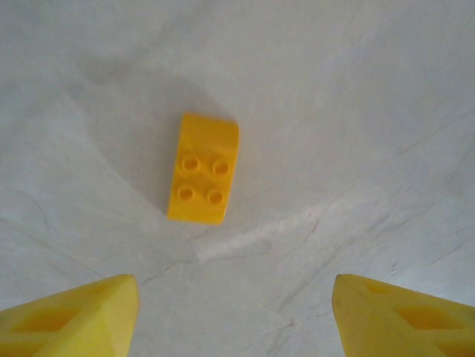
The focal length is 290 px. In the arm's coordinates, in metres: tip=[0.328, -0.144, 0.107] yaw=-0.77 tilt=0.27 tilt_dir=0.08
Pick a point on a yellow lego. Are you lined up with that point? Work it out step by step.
Yellow lego: at (208, 144)
Spot straight below the gripper: (210, 210)
Offset right in the picture ≈ 0.001 m
Offset up in the picture ≈ 0.037 m
Picture right, in the arm's axes = (cos(yaw), sin(yaw)) = (cos(-0.77), sin(-0.77)) = (0.718, -0.696)
Picture up, in the arm's axes = (-sin(yaw), cos(yaw)) = (0.696, 0.718)
Move = offset right × picture right + offset up × picture up = 0.001 × (0.718, -0.696) + 0.037 × (0.696, 0.718) = (0.026, 0.026) m
New position = tip + move = (0.328, -0.144) + (0.026, 0.026) = (0.354, -0.118) m
Distance to move = √(0.026² + 0.026²) = 0.037 m
Lined up (within 0.02 m)? 0.037 ≥ 0.02, so no
